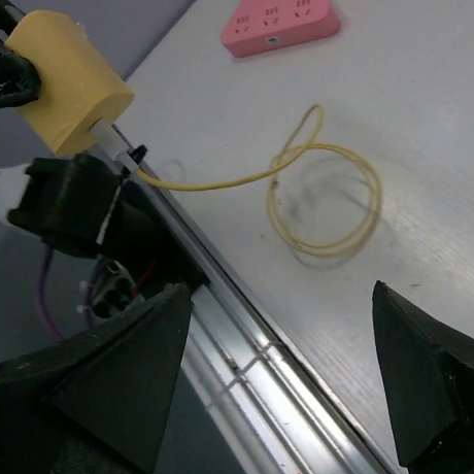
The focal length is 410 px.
the yellow plug offset from the gripper tips along pointing direction: 76 mm.
the yellow plug horizontal offset from tool tip: 84 mm to the left.
